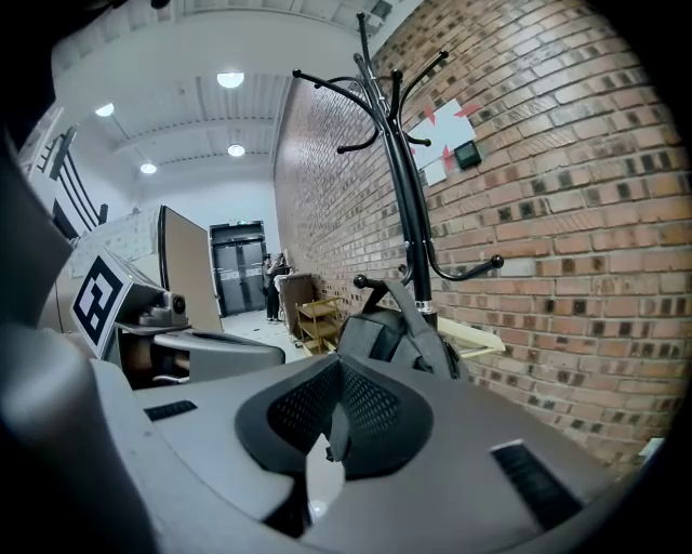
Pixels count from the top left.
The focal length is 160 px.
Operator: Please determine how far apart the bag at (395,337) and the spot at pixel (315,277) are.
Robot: 2.01 m
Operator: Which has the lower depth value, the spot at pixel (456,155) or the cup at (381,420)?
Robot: I can't see the cup here.
